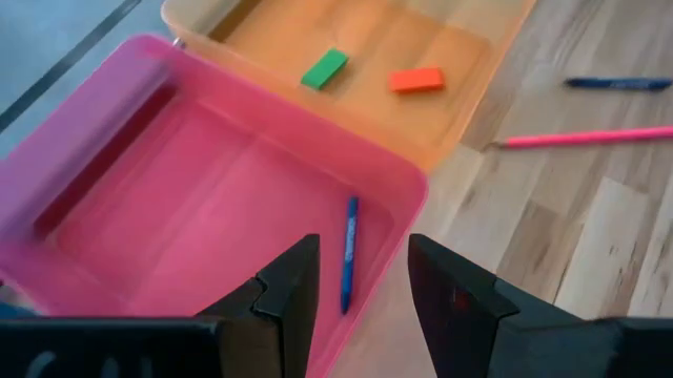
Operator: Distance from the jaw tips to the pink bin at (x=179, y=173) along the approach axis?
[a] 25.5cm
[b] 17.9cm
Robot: [b] 17.9cm
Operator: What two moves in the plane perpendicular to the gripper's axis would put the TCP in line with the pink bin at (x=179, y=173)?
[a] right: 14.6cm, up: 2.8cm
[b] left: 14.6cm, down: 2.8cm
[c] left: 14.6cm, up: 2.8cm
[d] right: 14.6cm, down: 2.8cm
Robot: [b] left: 14.6cm, down: 2.8cm
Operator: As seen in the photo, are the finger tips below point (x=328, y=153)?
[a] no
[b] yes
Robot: [b] yes
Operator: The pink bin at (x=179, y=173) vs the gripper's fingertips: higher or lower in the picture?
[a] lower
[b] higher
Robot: [b] higher
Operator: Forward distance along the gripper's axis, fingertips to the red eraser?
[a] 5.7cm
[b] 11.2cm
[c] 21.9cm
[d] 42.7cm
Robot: [c] 21.9cm
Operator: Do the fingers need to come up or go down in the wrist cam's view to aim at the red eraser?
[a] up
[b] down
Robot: [a] up
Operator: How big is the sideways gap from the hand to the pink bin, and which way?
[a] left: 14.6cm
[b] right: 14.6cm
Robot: [a] left: 14.6cm
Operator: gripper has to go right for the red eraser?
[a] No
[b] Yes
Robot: [b] Yes
